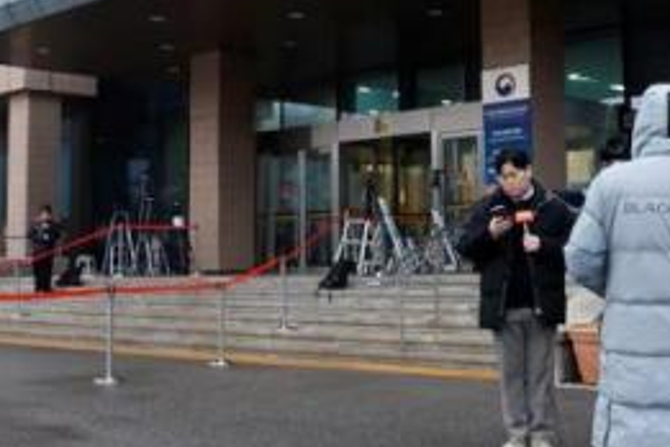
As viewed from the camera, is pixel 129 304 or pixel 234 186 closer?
pixel 129 304

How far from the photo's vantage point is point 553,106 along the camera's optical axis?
1647cm

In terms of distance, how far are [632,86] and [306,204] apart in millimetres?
7617

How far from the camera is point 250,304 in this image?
16.1m

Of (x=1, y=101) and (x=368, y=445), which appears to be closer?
(x=368, y=445)

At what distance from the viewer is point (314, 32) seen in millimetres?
20213

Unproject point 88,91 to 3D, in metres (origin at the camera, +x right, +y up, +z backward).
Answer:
(-6.60, 3.59, -29.11)

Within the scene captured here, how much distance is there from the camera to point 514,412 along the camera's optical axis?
6.29 meters

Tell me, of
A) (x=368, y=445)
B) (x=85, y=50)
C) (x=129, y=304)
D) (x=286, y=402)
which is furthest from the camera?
(x=85, y=50)

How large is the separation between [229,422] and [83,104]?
80.4 feet

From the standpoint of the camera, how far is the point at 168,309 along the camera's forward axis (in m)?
16.9

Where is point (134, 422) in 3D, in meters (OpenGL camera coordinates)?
(-1.49, -1.49, -8.32)

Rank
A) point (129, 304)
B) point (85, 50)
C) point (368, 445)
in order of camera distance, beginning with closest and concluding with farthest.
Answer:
1. point (368, 445)
2. point (129, 304)
3. point (85, 50)

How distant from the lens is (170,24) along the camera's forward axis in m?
19.8

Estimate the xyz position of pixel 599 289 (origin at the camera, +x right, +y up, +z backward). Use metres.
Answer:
(1.03, -0.26, -4.10)

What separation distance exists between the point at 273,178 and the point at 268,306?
27.1 feet

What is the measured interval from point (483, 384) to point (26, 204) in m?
21.1

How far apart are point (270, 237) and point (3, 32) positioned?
22.7ft

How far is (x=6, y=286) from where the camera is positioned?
23812 mm

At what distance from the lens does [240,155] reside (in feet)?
74.7

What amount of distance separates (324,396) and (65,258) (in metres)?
17.7

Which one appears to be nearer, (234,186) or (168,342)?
(168,342)

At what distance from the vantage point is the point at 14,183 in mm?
28773
